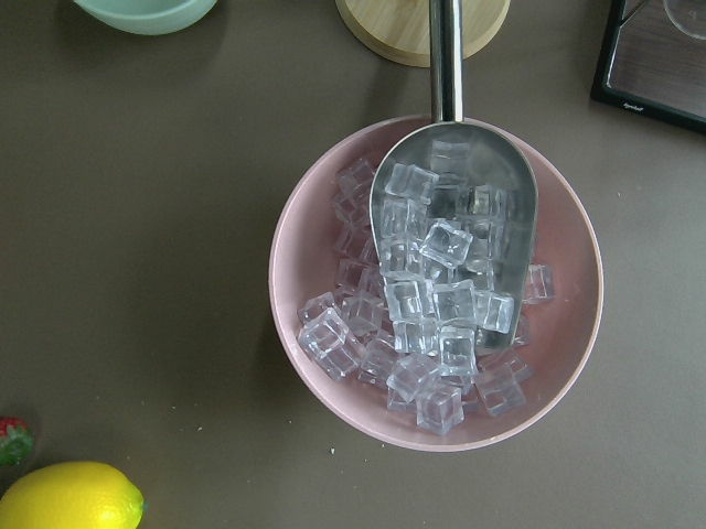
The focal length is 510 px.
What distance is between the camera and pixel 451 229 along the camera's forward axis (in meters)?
0.31

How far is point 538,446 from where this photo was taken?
38.6 cm

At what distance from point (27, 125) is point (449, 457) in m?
0.41

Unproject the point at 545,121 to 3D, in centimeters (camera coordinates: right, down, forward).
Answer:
(15.8, -11.7, 42.2)

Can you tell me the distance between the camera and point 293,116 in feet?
1.35

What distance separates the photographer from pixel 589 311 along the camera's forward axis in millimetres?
310

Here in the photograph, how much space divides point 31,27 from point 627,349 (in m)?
0.54

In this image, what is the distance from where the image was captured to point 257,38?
1.372 ft

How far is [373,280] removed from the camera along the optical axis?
34.6 cm

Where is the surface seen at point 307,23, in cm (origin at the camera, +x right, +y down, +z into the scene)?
(-3.9, -19.8, 42.3)

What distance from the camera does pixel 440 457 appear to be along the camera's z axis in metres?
0.38

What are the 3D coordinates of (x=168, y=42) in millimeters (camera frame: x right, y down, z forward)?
(-151, -179, 413)

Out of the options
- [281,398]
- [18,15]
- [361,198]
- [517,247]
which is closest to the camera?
[517,247]

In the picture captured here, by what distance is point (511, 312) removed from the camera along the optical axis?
0.31 meters

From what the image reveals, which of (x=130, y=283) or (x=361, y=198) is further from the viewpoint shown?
(x=130, y=283)

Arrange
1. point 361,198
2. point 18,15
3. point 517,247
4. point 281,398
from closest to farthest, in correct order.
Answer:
1. point 517,247
2. point 361,198
3. point 281,398
4. point 18,15

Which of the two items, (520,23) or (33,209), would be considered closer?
(33,209)

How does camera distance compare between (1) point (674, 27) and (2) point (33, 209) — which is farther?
(1) point (674, 27)

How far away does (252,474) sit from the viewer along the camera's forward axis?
0.37 m

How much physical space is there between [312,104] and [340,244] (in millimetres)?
124

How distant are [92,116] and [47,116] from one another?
0.03 m

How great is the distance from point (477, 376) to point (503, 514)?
0.13 meters

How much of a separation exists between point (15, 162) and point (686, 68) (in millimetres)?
546
